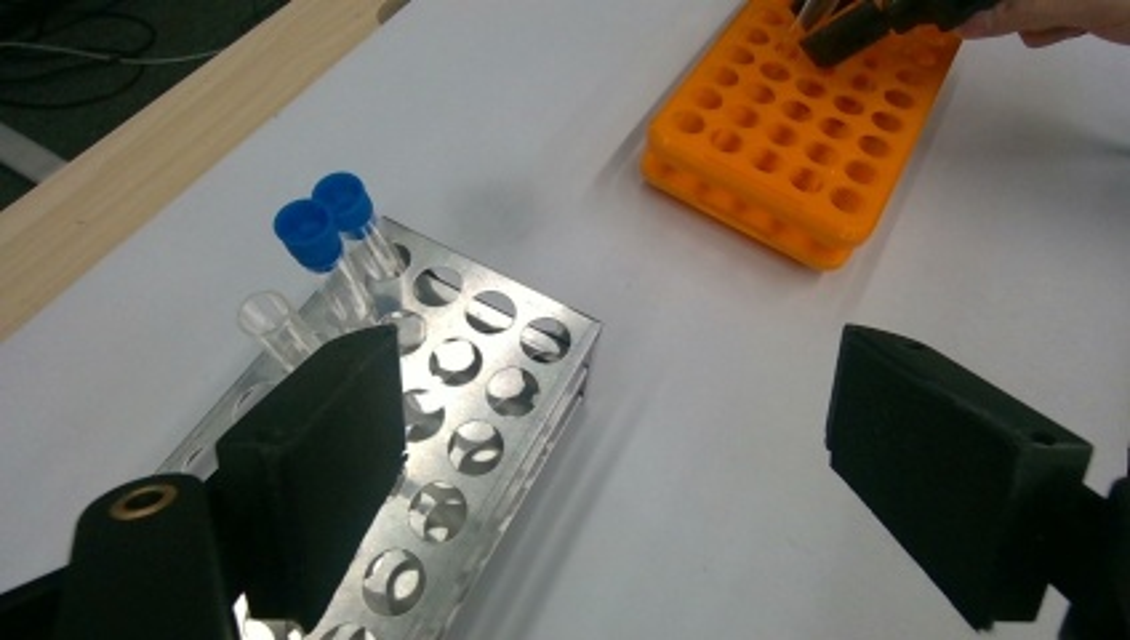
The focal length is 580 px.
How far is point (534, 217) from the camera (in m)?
0.331
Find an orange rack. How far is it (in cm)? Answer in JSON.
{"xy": [782, 137], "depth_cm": 31.4}
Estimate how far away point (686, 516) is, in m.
0.258
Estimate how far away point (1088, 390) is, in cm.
30.0
